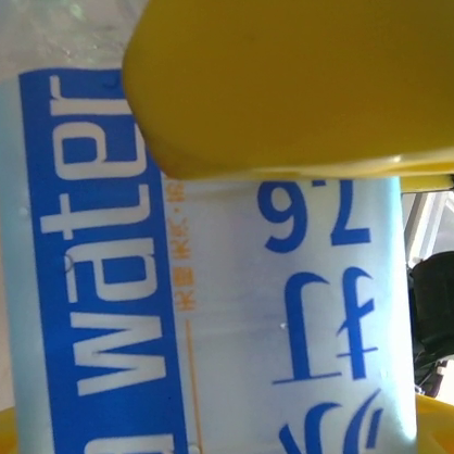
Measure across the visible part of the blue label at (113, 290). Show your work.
Physical size ≈ 1.7 cm
Edges: (41, 297), (169, 285)
Apparent size = √((169 − 41)² + (297 − 285)²) = 129 px
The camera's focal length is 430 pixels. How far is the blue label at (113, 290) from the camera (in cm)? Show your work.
Distance from the camera = focal length × physical size ÷ apparent size = 430 × 1.7 ÷ 129 = 5.7 cm
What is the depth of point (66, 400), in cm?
5.5
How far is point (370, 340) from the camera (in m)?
0.06
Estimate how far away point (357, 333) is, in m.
0.06
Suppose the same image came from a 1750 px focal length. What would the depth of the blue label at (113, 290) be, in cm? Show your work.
Distance from the camera = focal length × physical size ÷ apparent size = 1750 × 1.7 ÷ 129 = 23.1 cm
